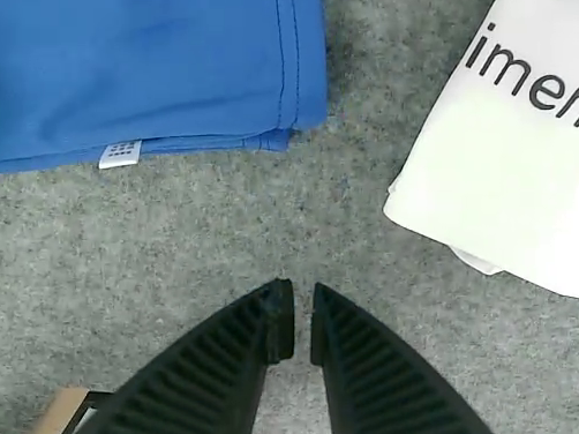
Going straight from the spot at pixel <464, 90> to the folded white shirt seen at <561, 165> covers 5 centimeters.
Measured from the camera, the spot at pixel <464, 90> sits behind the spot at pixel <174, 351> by 9 centimeters.
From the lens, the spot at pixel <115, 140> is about 22 centimeters away.
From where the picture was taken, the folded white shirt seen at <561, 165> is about 20 centimeters away.
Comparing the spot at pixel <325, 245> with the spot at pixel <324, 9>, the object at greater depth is the spot at pixel <325, 245>.
